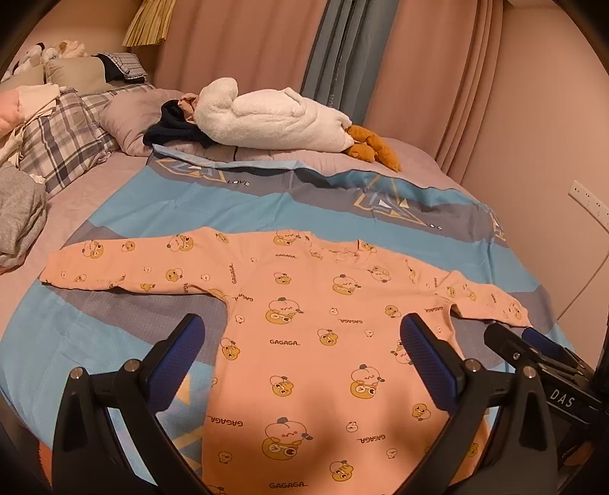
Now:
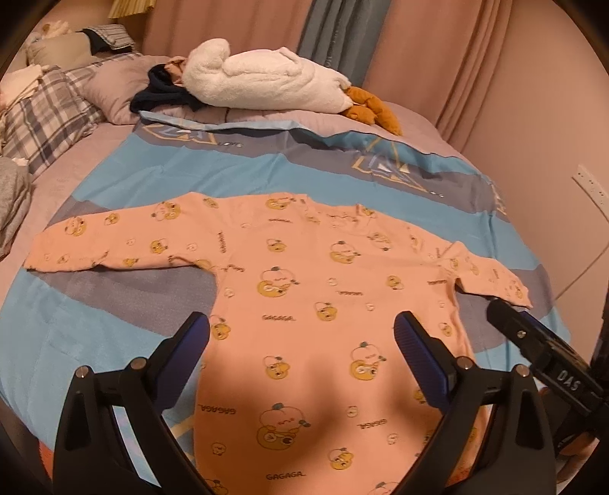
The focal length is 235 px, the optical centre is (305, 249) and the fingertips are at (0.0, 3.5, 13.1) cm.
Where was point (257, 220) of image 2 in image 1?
[265, 255]
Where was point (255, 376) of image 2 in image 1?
[262, 392]
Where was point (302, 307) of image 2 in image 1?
[306, 333]
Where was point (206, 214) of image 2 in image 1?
[218, 248]
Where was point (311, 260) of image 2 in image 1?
[314, 292]
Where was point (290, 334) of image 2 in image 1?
[294, 357]
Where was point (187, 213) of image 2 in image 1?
[200, 246]
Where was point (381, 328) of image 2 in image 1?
[380, 352]
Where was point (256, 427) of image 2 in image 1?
[262, 438]
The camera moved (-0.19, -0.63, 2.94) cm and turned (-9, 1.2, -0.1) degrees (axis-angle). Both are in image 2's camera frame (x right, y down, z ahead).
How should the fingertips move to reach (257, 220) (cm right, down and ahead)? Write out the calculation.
Match in image 1: (265, 255)
Lens distortion: small
With the camera's turn undone = (265, 255) rotated by (9, -1.2, 0.1) degrees = (260, 218)
Shift in x = 260 - 257 = 3 px, too small to triangulate
Depth by eye ≈ 34.3 cm
Right of the camera ≈ -7.2 cm
Down from the camera ≈ -4.3 cm
From the fingertips = (right, down, depth) - fingertips = (-7.2, -4.3, 34.3) - (0.0, 3.5, 13.1) = (-7.2, -7.8, 21.2) cm
Between the fingers? no
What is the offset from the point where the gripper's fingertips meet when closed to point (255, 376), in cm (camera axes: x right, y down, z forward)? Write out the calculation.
Match in image 1: (262, 392)
Lens distortion: too large to triangulate
Depth by eye ≈ 19.3 cm
Right of the camera ≈ -4.7 cm
Down from the camera ≈ 11.8 cm
From the fingertips = (right, down, depth) - fingertips = (-4.7, 11.8, 19.3) - (0.0, 3.5, 13.1) = (-4.7, 8.3, 6.2) cm
Between the fingers? no
